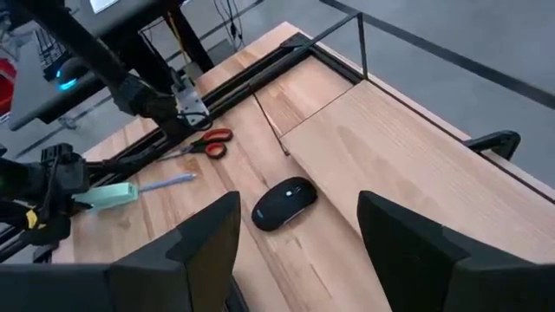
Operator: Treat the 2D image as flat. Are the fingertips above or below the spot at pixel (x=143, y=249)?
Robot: Above.
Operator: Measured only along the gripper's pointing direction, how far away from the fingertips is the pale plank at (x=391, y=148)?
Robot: 31.2 cm.
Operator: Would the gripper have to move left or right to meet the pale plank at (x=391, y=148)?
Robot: Right.
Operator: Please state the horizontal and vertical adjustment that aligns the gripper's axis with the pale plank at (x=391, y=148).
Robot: Right by 16.7 cm; down by 8.4 cm.
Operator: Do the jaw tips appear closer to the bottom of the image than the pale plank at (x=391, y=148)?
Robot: Yes.
